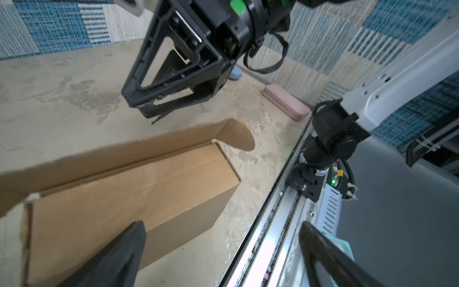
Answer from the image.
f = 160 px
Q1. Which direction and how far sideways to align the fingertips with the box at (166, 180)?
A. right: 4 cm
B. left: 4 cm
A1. B

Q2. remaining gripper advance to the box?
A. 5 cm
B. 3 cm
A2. A

